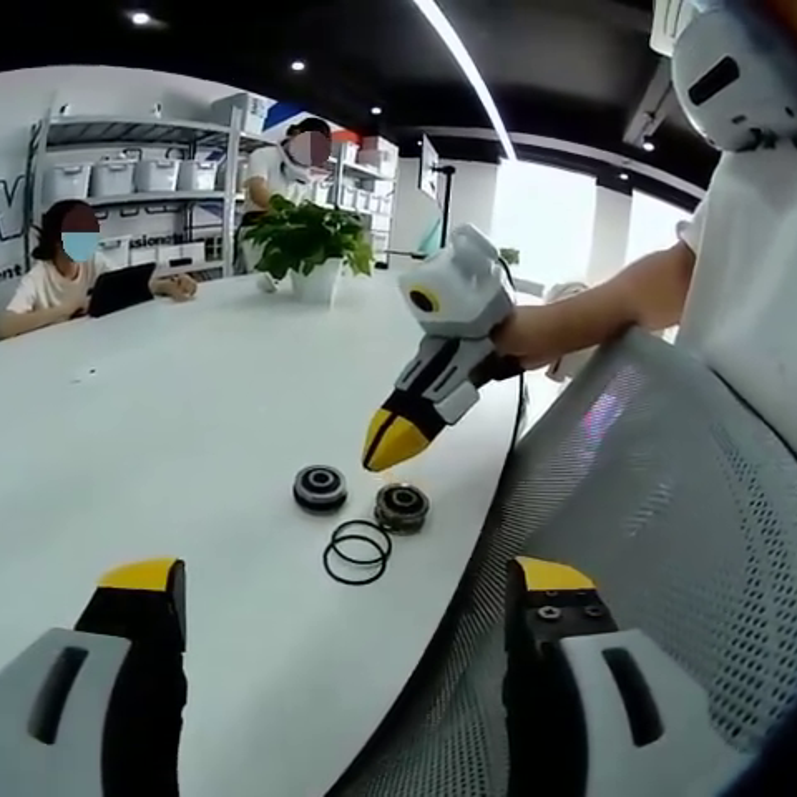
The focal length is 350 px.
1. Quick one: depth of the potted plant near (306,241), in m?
0.846 meters
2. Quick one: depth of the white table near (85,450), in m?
0.293 meters
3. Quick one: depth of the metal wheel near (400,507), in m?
0.259 meters
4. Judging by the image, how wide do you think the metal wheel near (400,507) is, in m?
0.041 meters
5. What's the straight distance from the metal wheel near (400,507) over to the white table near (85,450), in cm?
33.0 centimeters
